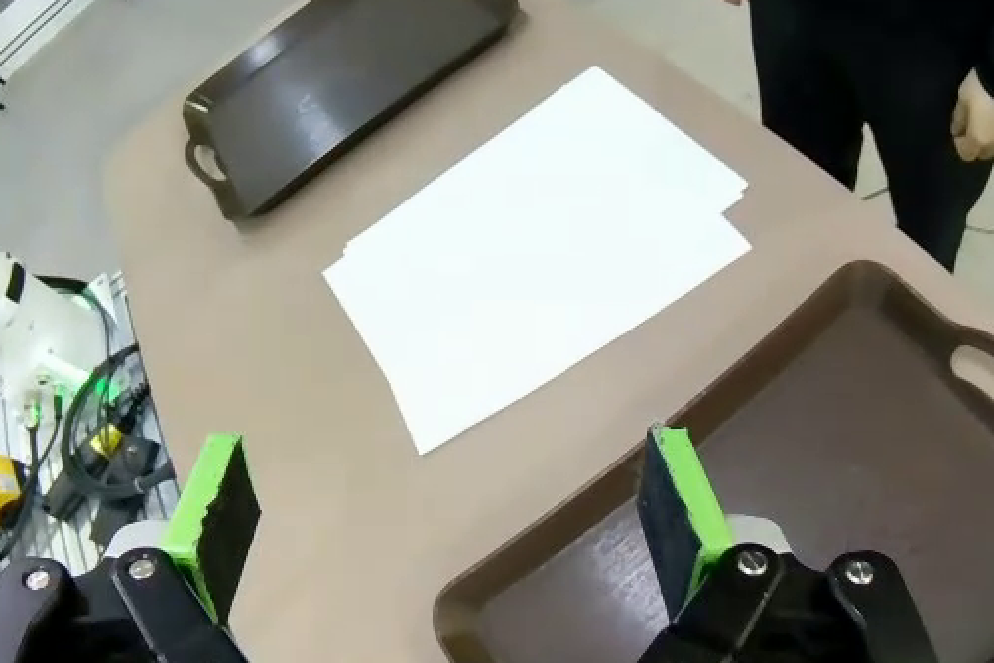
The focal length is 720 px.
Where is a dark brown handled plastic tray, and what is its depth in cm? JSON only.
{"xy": [842, 435], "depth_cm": 40.2}
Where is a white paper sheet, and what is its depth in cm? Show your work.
Position in the image: (560, 237)
Opposite edges: (373, 355), (697, 143)
Size in pixels = √((697 - 373)² + (355 - 143)²) = 387 px
Actual size ≈ 32.8 cm
Distance = focal length · actual size / size in pixels = 720 · 32.8 / 387 = 61.0 cm
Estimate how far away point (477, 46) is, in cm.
73.7
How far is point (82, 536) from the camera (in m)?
0.791
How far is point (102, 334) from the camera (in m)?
0.936
